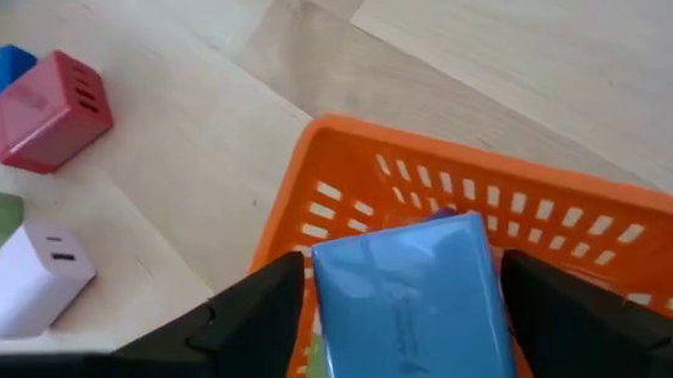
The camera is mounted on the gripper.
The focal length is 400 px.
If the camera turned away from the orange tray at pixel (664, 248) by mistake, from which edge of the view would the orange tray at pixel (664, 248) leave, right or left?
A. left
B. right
B
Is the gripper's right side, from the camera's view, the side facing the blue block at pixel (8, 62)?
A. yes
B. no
B
